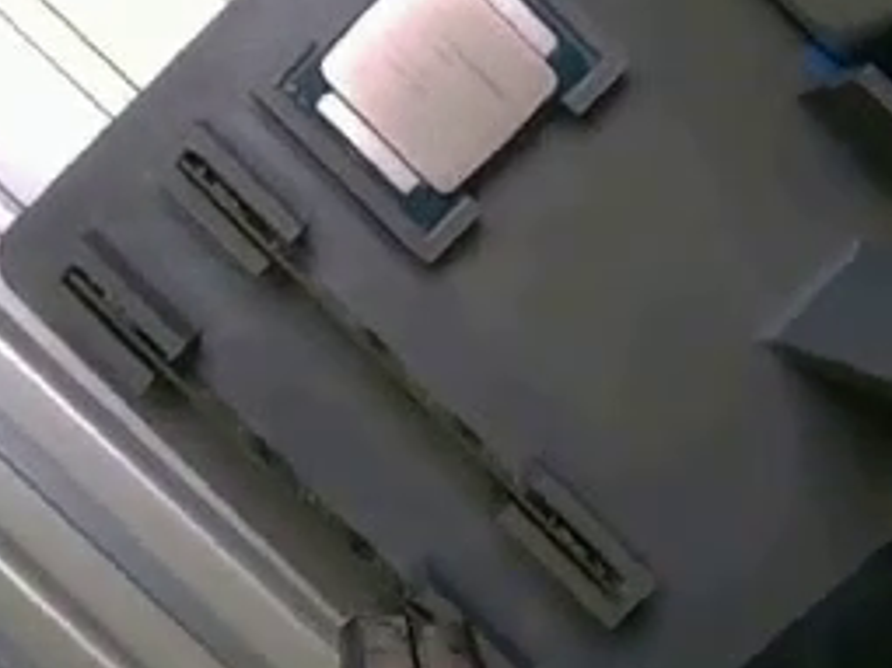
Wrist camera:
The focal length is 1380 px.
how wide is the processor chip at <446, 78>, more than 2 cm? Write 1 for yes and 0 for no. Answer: 1
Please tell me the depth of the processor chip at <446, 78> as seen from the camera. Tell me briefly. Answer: The processor chip at <446, 78> is at a depth of 30.4 cm.
